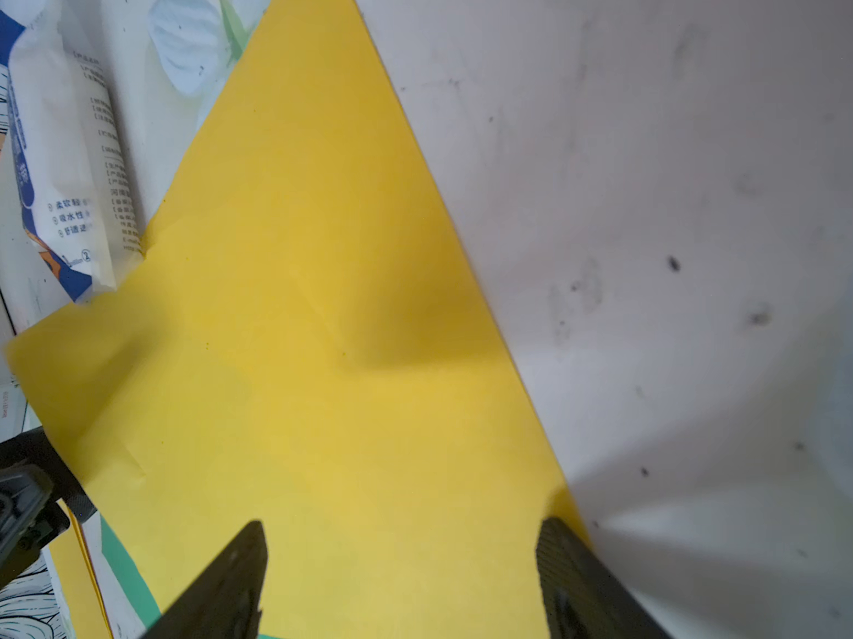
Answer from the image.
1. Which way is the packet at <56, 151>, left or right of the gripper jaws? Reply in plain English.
Relative to the end effector, the packet at <56, 151> falls on the left.
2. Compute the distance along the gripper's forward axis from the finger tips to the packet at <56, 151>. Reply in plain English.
For the fingertips to be even with the packet at <56, 151>, the arm must advance 0.137 meters.
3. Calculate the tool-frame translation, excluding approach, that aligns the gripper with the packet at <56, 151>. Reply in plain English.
Aligning the claw with the packet at <56, 151> in the end effector's frame takes 0.175 meters left and 0.077 meters up.
